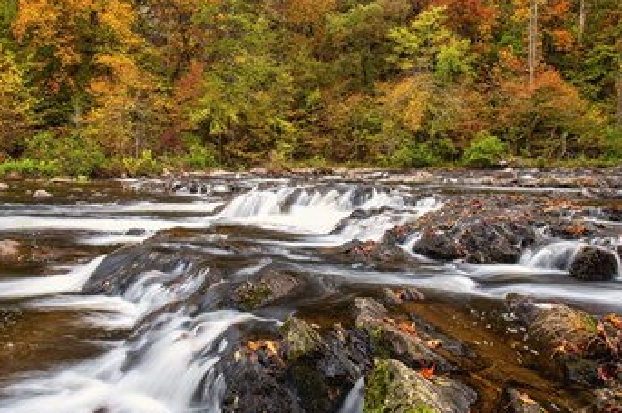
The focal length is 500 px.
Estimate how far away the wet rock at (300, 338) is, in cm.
366.5
